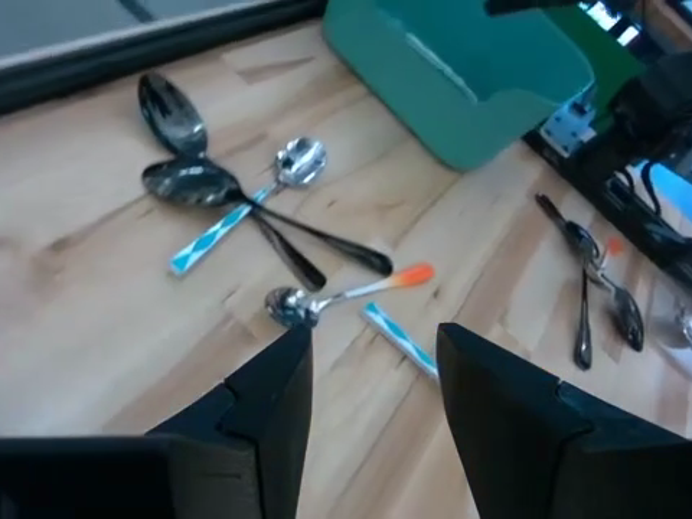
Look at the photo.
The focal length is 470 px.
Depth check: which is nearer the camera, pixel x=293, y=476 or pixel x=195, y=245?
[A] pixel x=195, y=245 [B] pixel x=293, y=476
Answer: B
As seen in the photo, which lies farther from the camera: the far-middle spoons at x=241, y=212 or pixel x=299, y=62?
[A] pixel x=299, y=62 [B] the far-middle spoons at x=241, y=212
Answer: A
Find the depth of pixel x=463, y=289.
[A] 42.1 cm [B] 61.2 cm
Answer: A
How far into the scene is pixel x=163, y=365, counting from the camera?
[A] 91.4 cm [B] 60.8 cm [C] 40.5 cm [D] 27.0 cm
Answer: D
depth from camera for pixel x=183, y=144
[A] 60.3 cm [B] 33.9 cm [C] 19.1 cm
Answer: B
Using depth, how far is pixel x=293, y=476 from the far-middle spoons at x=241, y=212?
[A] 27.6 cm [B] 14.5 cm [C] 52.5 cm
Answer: A
